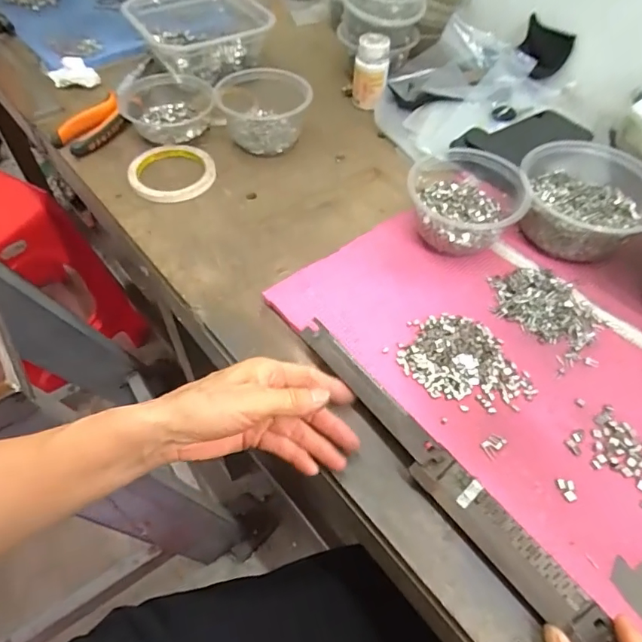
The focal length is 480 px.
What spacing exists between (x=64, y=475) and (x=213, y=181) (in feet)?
1.181

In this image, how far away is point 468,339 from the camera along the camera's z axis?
418 mm

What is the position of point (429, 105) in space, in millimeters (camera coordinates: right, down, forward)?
(146, -289, 643)

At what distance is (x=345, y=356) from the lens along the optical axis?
1.295 feet

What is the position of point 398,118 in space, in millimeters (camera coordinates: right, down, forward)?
(101, -265, 628)

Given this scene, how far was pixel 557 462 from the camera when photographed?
36.3 centimetres

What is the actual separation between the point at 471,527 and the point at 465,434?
7.0cm

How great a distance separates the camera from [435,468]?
0.349 m

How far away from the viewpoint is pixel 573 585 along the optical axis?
0.302m

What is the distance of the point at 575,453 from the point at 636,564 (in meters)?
0.079

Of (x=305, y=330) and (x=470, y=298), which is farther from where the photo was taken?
(x=470, y=298)

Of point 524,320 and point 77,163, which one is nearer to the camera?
point 524,320

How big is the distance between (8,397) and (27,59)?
54.9 centimetres

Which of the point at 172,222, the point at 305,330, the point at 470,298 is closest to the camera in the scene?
the point at 305,330

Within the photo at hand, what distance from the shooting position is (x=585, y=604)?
11.73 inches

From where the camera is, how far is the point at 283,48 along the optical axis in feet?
2.635

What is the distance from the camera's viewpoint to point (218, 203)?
55.0 centimetres

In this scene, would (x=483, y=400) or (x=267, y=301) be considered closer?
(x=483, y=400)

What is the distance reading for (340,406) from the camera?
15.41 inches

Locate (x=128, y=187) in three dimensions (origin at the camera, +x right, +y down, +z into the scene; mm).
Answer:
(-218, -151, 541)

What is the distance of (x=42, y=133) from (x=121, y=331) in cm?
63.6

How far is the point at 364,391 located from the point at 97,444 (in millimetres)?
194

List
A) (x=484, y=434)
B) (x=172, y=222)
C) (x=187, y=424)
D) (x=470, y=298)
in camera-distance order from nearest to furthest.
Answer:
(x=187, y=424) → (x=484, y=434) → (x=470, y=298) → (x=172, y=222)
